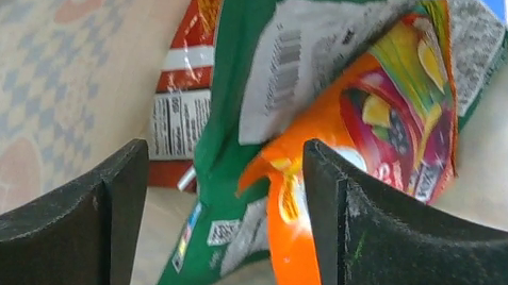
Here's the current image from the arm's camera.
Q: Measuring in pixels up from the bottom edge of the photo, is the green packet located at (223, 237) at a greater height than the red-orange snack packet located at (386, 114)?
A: no
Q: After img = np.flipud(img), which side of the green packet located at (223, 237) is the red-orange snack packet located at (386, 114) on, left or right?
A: right
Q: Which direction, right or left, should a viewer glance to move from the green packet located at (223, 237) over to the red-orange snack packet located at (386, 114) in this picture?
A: right
